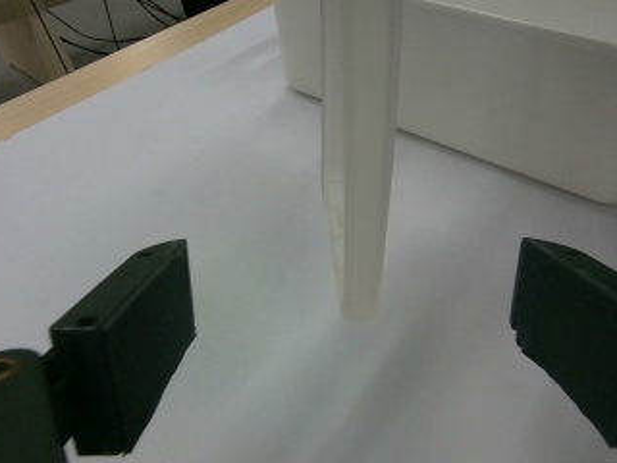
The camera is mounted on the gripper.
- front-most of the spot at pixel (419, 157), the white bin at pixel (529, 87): white bin at pixel (529, 87)
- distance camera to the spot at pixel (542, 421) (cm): 17.6
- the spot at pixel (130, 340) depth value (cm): 7.2
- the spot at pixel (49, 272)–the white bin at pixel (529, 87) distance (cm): 28.8
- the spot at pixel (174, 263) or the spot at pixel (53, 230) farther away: spot at pixel (53, 230)
